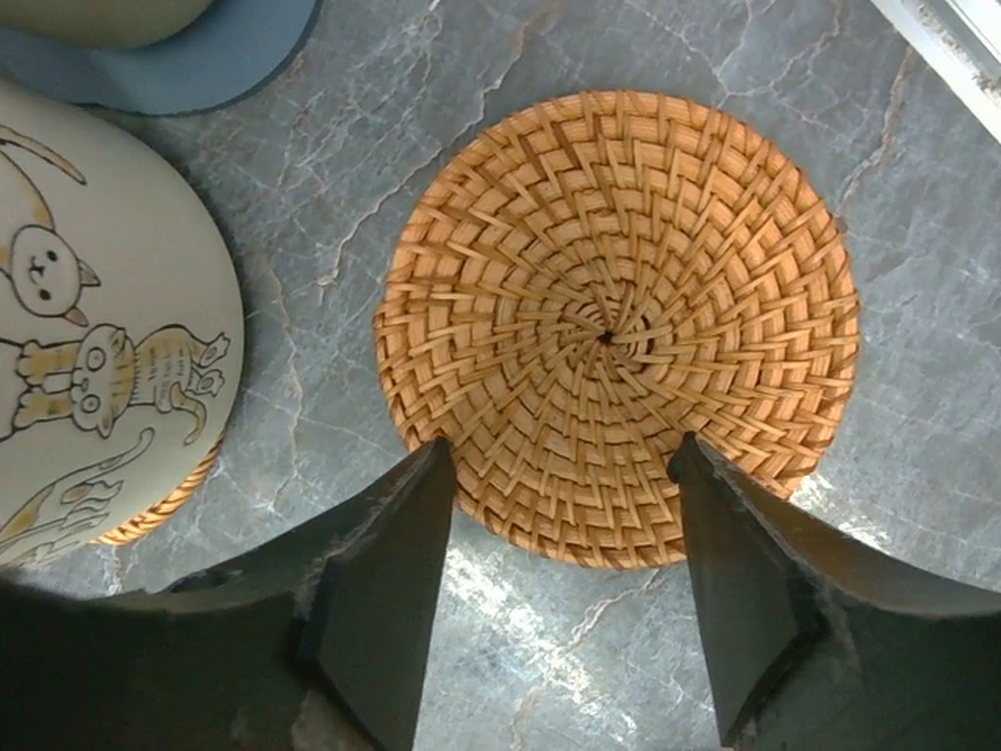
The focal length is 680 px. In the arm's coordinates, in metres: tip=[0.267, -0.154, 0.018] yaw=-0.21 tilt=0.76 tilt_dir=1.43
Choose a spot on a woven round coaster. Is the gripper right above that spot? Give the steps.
Woven round coaster: pixel (618, 309)
Going straight down, the gripper lands at: (566, 449)
Offset right in the picture ≈ 0.012 m
Offset up in the picture ≈ 0.032 m
Picture right, in the arm's axes = (cos(yaw), sin(yaw)) = (cos(-0.21), sin(-0.21)) = (0.978, -0.208)
Picture up, in the arm's axes = (-sin(yaw), cos(yaw)) = (0.208, 0.978)
Move = offset right × picture right + offset up × picture up = 0.012 × (0.978, -0.208) + 0.032 × (0.208, 0.978) = (0.018, 0.029) m
Target = tip + move = (0.267, -0.154) + (0.018, 0.029) = (0.285, -0.125) m
Distance to move = √(0.018² + 0.029²) = 0.034 m
Lined up (within 0.02 m)? 0.034 ≥ 0.02, so no
